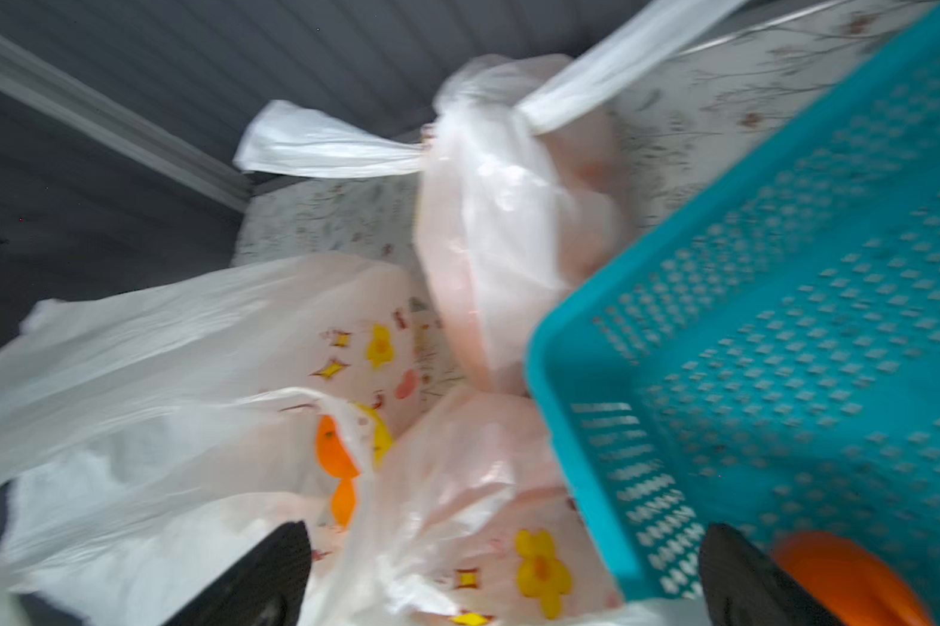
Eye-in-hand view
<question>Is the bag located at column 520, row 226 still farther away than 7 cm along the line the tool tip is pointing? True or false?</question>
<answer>True.</answer>
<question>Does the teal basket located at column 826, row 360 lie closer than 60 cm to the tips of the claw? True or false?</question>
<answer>True.</answer>
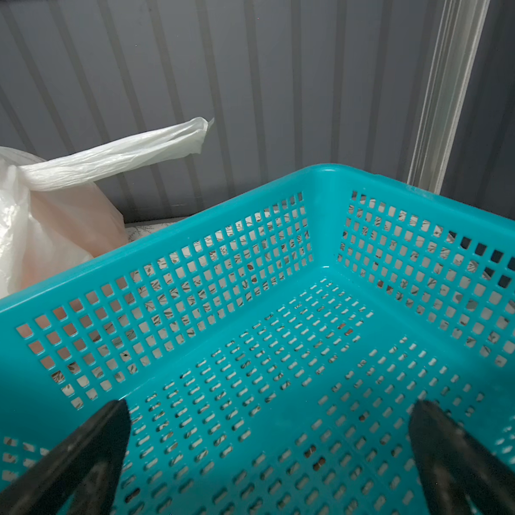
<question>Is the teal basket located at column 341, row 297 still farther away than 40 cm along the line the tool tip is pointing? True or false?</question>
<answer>False.</answer>
